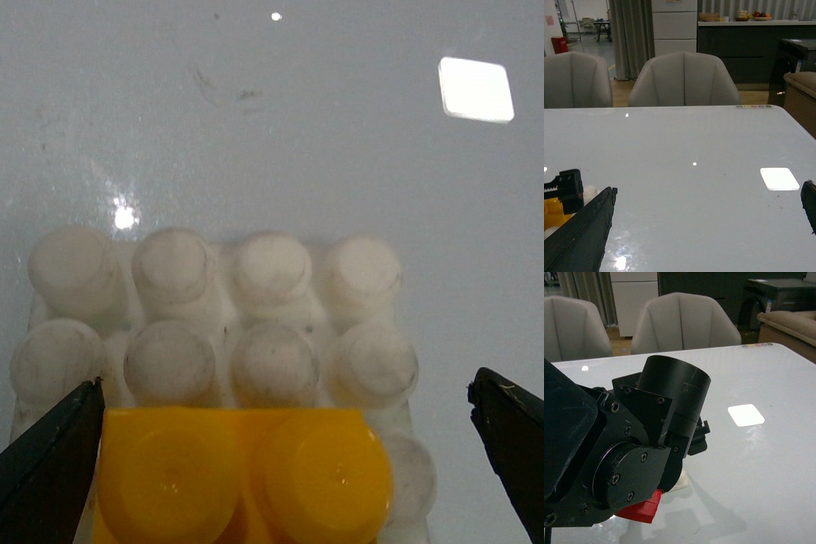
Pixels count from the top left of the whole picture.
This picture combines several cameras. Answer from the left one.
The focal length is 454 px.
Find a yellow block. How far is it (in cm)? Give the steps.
Pixel: (246, 476)
Opposite edges: (98, 475), (391, 475)
Apparent span = 391 - 98 = 293 px
Real span: about 5.4 cm
Depth = focal length * real span / apparent span = 454 * 5.4 / 293 = 8.4 cm
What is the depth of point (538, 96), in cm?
22.1
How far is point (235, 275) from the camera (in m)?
0.132
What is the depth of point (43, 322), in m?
0.127
